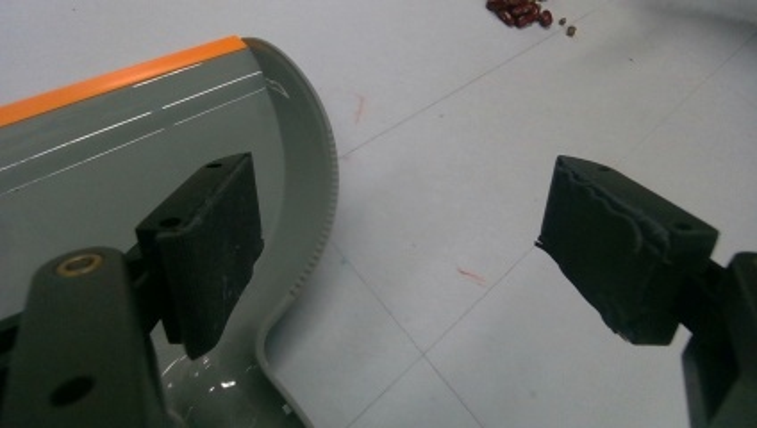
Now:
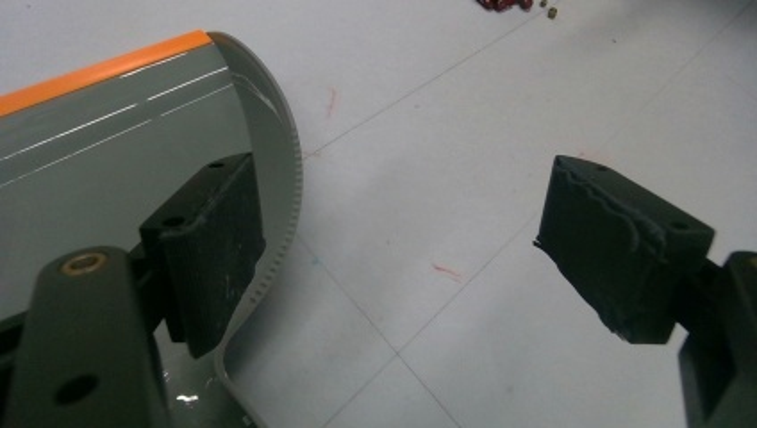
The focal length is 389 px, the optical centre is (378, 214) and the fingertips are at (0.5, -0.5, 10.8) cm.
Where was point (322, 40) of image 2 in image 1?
[351, 48]
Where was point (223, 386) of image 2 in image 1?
[263, 374]
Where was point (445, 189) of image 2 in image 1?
[469, 196]
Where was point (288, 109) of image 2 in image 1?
[324, 112]
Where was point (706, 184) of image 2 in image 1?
[722, 197]
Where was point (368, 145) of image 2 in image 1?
[395, 150]
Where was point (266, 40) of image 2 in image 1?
[297, 47]
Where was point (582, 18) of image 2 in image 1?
[601, 37]
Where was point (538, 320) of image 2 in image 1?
[558, 325]
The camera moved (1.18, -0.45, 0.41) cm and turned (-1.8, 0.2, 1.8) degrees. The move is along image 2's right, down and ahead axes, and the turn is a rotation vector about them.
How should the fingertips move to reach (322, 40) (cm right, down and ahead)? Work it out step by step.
Same point in image 1: (351, 48)
Lens distortion: small
Corrected for the turn = (351, 48) rotated by (1.8, -0.2, -1.8) degrees = (344, 34)
Parallax in x = 344 - 322 = 22 px
Pixels from centre = 344 - 378 = -34 px
Depth = (focal length × move right - pixels from centre × move ahead) / parallax = (389 × 1.18 - (-34) × 0.41) / 22 = (459.02 - (-13.94)) / 22 = 472.96 / 22 = 21.5 cm
Right of the camera = (x - centre x) × depth / focal length = (322 - 378) × 21.5 / 389 = -3.1 cm
Down from the camera = (y - centre y) × depth / focal length = (40 - 214) × 21.5 / 389 = -9.6 cm
Offset = (right, down, depth) - fingertips = (-3.1, -9.6, 21.5) - (0.5, -0.5, 10.8) = (-3.6, -9.1, 10.7) cm
Between the fingers? no
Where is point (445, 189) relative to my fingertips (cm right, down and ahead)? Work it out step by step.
Same point in image 1: (469, 196)
Lens distortion: small
Corrected for the turn = (469, 196) rotated by (1.8, -0.2, -1.8) degrees = (467, 181)
Parallax in x = 467 - 445 = 22 px
Pixels from centre = 467 - 378 = 89 px
Depth = (focal length × move right - pixels from centre × move ahead) / parallax = (389 × 1.18 - 89 × 0.41) / 22 = (459.02 - 36.49) / 22 = 422.53 / 22 = 19.2 cm
Right of the camera = (x - centre x) × depth / focal length = (445 - 378) × 19.2 / 389 = 3.3 cm
Down from the camera = (y - centre y) × depth / focal length = (189 - 214) × 19.2 / 389 = -1.2 cm
Offset = (right, down, depth) - fingertips = (3.3, -1.2, 19.2) - (0.5, -0.5, 10.8) = (2.8, -0.7, 8.4) cm
Between the fingers? no
